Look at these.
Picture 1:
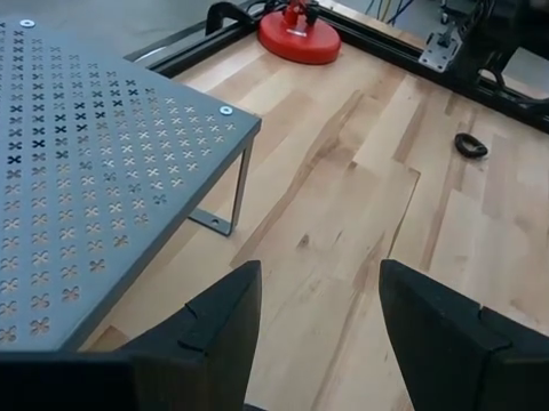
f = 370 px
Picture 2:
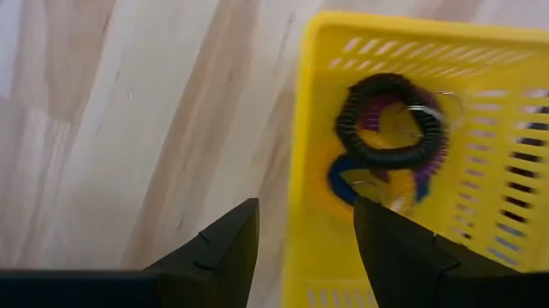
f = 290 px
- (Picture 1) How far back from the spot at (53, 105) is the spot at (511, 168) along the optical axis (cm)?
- 30.0 cm
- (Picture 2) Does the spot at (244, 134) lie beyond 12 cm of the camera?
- yes
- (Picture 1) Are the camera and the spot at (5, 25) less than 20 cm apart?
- no
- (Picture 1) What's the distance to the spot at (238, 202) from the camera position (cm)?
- 32.6 cm
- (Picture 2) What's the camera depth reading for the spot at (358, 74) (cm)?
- 14.7 cm
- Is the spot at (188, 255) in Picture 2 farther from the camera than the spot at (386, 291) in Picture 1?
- no
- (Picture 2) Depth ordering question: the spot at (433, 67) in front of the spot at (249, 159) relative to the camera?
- yes
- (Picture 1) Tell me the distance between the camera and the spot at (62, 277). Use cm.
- 16.3 cm
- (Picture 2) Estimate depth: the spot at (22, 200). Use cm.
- 16.4 cm
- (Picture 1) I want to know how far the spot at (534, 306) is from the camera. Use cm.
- 37.1 cm
